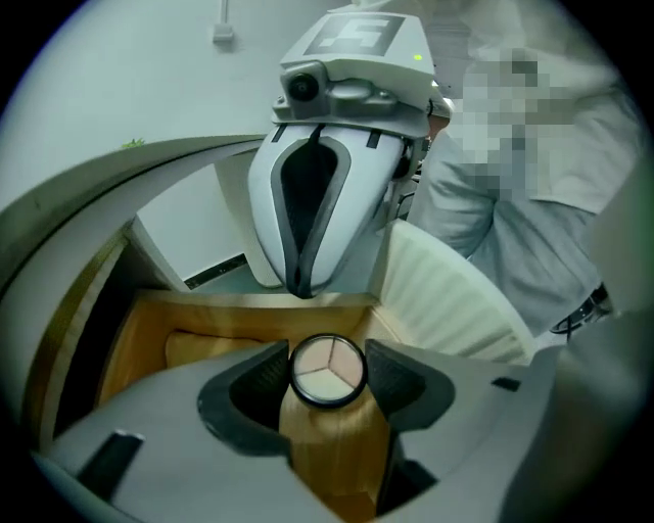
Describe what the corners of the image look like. dark, with fisheye-style vignetting
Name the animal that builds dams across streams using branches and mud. the beaver
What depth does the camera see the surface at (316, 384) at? Approximately 6.5 cm.
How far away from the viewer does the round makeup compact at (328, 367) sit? The depth is 7.0 cm.
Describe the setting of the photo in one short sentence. It is an indoor space with pale walls, and a wooden compartment lies below the gripper.
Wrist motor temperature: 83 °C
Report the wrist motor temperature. 83 °C
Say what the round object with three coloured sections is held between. the gripper's dark fingertips
